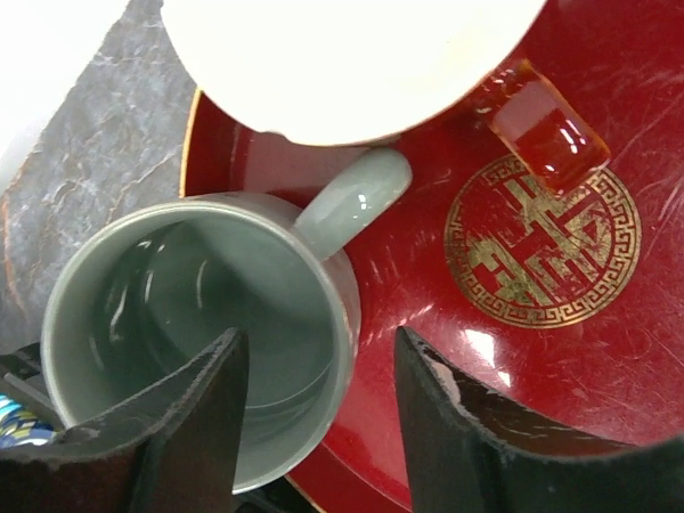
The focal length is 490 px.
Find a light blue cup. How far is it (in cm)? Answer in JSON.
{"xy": [219, 261], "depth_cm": 19.4}
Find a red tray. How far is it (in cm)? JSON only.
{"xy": [608, 299], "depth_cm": 18.4}
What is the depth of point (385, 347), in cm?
22.3
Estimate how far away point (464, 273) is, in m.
0.203
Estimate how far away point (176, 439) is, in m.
0.075
